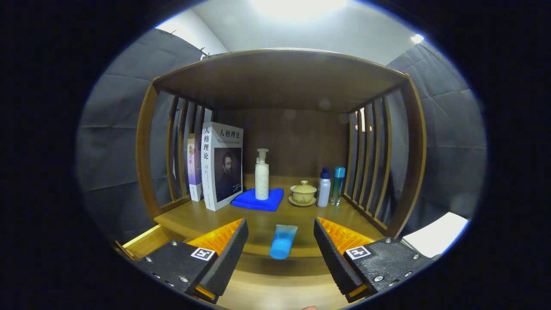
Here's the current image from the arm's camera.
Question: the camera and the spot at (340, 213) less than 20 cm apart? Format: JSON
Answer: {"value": false}

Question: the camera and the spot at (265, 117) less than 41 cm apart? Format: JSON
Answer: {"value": false}

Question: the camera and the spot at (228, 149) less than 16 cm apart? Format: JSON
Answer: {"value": false}

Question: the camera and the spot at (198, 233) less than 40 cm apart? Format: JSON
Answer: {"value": true}

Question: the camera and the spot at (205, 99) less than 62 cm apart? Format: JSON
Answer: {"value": true}

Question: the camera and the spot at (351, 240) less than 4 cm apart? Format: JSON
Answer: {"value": false}

